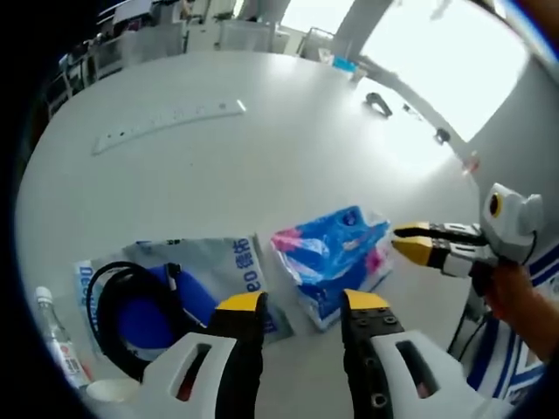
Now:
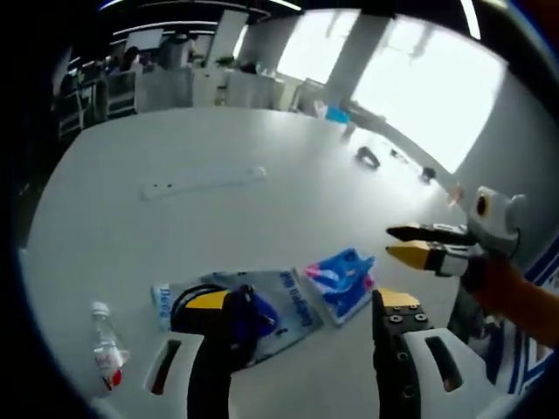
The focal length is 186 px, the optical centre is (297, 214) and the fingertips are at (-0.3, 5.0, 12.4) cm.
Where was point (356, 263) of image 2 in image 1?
[360, 230]
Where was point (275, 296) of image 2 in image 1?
[220, 282]
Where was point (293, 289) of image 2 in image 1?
[249, 271]
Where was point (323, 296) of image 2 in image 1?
[298, 286]
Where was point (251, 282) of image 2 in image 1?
[183, 258]
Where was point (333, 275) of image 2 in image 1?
[321, 247]
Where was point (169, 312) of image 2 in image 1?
[90, 298]
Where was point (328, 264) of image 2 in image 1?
[316, 229]
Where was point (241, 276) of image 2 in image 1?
[173, 246]
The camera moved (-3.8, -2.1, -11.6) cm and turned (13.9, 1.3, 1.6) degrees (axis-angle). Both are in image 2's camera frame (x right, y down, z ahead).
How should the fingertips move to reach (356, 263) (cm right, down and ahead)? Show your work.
Match in image 1: (360, 230)
Lens distortion: too large to triangulate
Depth ≈ 33.1 cm
Right of the camera ≈ 11.3 cm
Down from the camera ≈ 9.2 cm
From the fingertips = (right, down, depth) − fingertips = (11.3, 9.2, 33.1) − (-0.3, 5.0, 12.4) = (11.6, 4.2, 20.7) cm
Would closing now pinch that exact spot? no
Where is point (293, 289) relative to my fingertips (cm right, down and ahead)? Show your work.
Match in image 1: (249, 271)
Lens distortion: small
With the camera's turn undone = (249, 271) rotated by (-13.9, -1.3, -1.6) degrees = (241, 328)
Parallax in x = 241 − 293 = -52 px
Pixels from centre = 241 − 297 = -56 px
Depth = (focal length × move right − pixels from centre × move ahead) ÷ parallax = (186 × (-3.8) − (-56) × (-11.6)) ÷ (-52) = (-706.8 − 649.6) ÷ (-52) = -1356.4 ÷ (-52) = 26.1 cm
Right of the camera ≈ -0.6 cm
Down from the camera ≈ 11.1 cm
From the fingertips = (right, down, depth) − fingertips = (-0.6, 11.1, 26.1) − (-0.3, 5.0, 12.4) = (-0.3, 6.1, 13.7) cm
Would closing now pinch that exact spot? no
